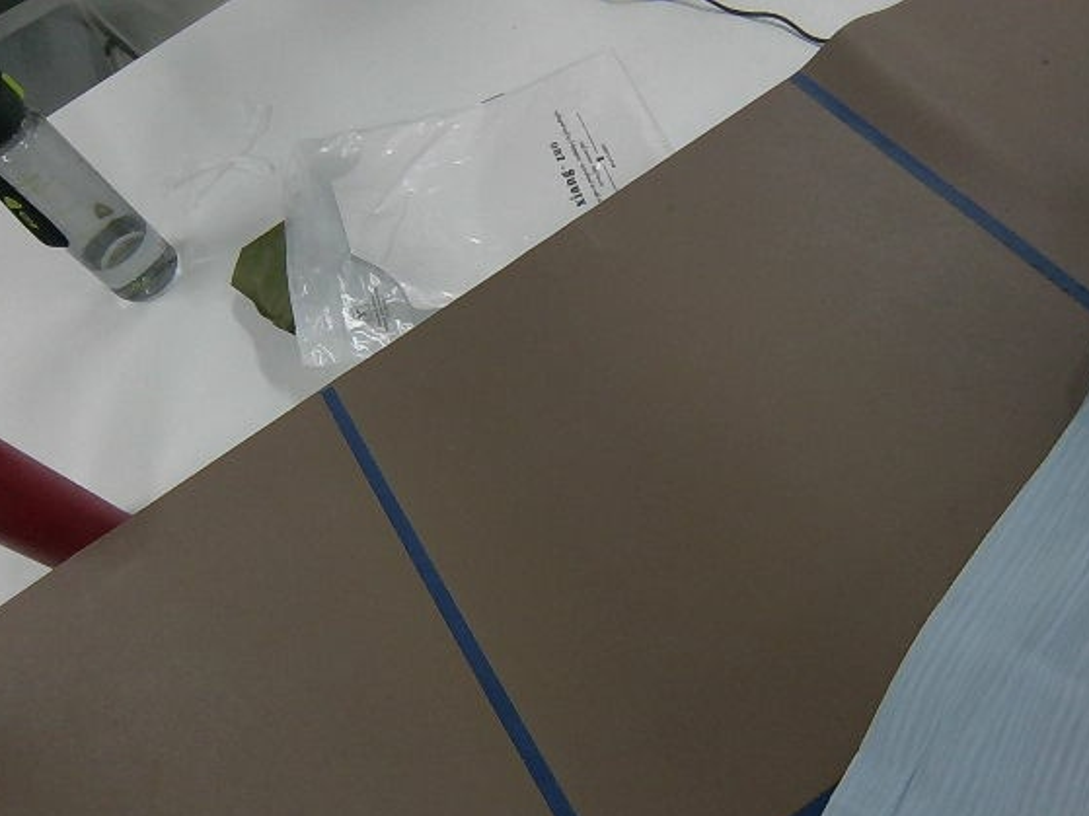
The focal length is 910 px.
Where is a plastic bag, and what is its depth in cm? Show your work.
Location: (402, 213)
Edges: (288, 277), (625, 73)
Size in pixels = sqrt((625 - 288)**2 + (277 - 73)**2) = 394 px
Real size ~ 36.2 cm
Depth = focal length * real size / size in pixels = 910 * 36.2 / 394 = 83.6 cm
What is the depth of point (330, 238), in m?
0.761
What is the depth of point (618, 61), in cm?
85.1
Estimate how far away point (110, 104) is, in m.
1.015
